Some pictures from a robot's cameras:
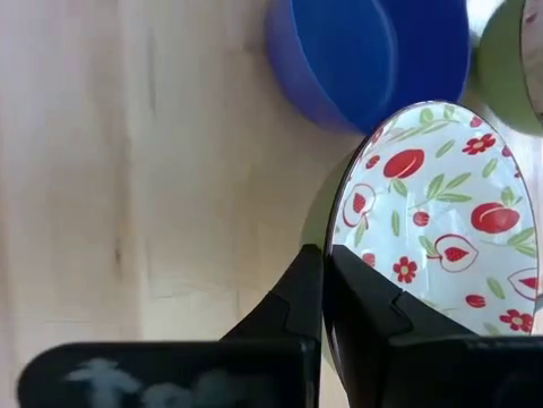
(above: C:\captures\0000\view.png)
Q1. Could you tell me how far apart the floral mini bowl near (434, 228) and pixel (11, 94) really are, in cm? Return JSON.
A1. {"estimate_cm": 17.7}

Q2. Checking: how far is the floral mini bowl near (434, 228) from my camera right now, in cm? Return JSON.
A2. {"estimate_cm": 16.1}

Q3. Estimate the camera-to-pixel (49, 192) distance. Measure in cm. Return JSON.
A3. {"estimate_cm": 14.5}

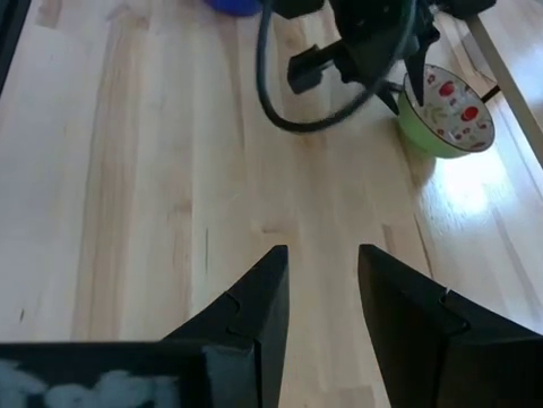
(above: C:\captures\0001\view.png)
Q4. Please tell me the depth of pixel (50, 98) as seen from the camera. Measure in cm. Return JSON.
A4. {"estimate_cm": 29.4}

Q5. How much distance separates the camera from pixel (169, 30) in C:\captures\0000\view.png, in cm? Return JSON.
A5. {"estimate_cm": 16.5}

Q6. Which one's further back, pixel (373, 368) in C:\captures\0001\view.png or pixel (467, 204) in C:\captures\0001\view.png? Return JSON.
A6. {"estimate": "pixel (467, 204) in C:\\captures\\0001\\view.png"}

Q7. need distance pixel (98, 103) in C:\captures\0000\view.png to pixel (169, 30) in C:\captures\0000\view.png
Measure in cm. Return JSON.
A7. {"estimate_cm": 4.5}

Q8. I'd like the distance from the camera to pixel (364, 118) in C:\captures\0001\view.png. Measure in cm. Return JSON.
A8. {"estimate_cm": 40.9}

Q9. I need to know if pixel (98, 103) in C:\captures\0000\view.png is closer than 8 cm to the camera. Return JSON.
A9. {"estimate": false}

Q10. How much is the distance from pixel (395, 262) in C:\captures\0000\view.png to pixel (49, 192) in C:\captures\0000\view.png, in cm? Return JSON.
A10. {"estimate_cm": 14.1}

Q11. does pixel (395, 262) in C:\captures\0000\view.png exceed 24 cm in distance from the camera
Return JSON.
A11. {"estimate": false}

